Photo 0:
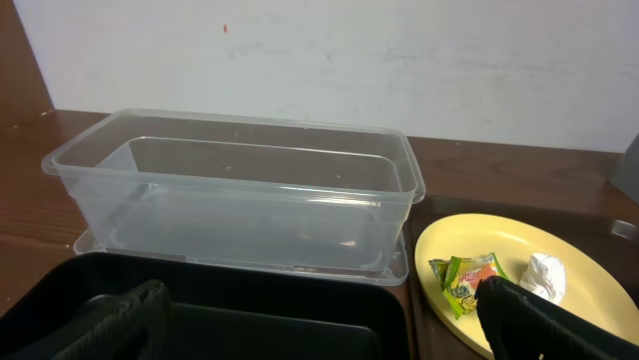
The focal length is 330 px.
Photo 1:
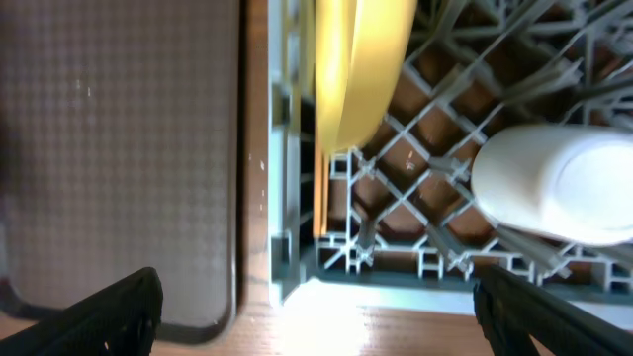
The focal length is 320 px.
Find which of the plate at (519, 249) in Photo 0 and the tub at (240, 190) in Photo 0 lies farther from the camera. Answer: plate
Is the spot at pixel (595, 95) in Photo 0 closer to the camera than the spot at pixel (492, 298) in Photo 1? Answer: No
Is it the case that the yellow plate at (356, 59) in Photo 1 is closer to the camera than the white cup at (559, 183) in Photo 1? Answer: Yes
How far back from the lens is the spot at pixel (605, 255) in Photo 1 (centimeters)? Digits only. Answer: 23.2
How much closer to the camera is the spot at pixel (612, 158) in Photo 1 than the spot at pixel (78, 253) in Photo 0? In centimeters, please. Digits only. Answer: 16.6
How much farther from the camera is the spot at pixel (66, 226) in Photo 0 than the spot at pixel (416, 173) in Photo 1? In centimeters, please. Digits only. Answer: 7.7
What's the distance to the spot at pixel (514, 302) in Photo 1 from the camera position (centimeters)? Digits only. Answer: 7.8
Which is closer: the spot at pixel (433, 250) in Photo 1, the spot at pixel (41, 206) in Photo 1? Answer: spot at pixel (433, 250) in Photo 1
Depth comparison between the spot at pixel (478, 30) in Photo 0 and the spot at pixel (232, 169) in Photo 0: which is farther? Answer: spot at pixel (478, 30) in Photo 0
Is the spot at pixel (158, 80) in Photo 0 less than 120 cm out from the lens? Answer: Yes
